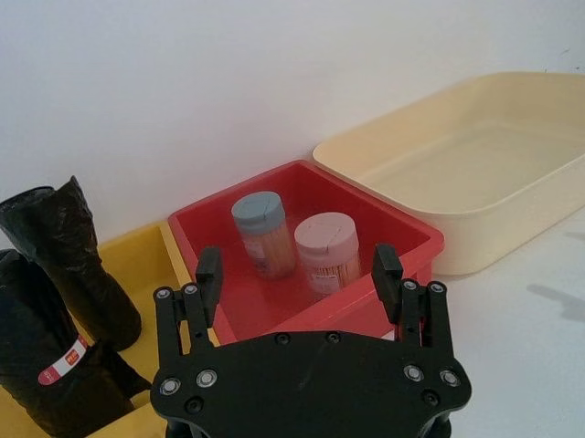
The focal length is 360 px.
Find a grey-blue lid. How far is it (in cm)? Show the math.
Location: (259, 213)
Edges: (235, 220), (282, 205)
Size in pixels = sqrt((282 - 235)**2 + (220 - 205)**2) = 49 px
Physical size ~ 4.7 cm
Distance from the camera = focal length * physical size / size in pixels = 360 * 4.7 / 49 = 34.5 cm
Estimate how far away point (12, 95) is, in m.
0.321
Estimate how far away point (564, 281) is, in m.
0.299
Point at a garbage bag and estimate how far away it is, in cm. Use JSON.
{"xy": [47, 223], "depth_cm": 27.1}
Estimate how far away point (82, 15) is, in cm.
32.0
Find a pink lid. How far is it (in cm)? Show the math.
Location: (325, 237)
Edges: (297, 245), (356, 234)
Size in pixels = sqrt((356 - 297)**2 + (245 - 234)**2) = 60 px
Physical size ~ 4.6 cm
Distance from the camera = focal length * physical size / size in pixels = 360 * 4.6 / 60 = 27.6 cm
